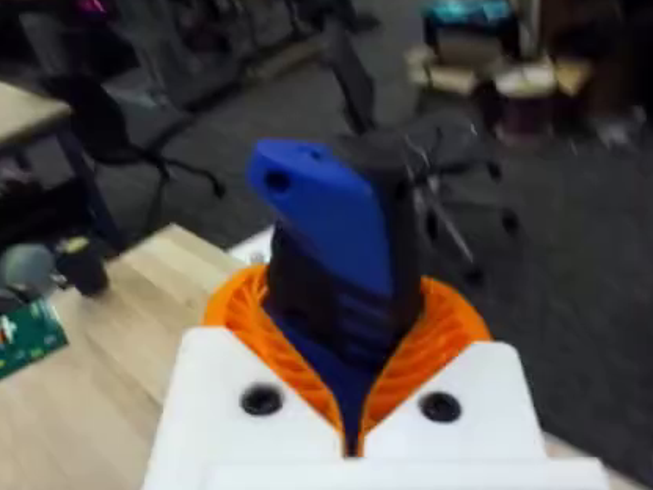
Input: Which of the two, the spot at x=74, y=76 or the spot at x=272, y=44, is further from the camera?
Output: spot at x=272, y=44
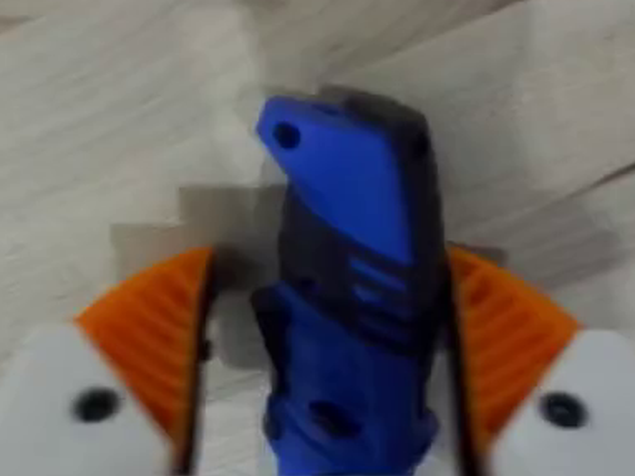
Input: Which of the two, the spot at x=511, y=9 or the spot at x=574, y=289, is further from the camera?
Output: spot at x=574, y=289
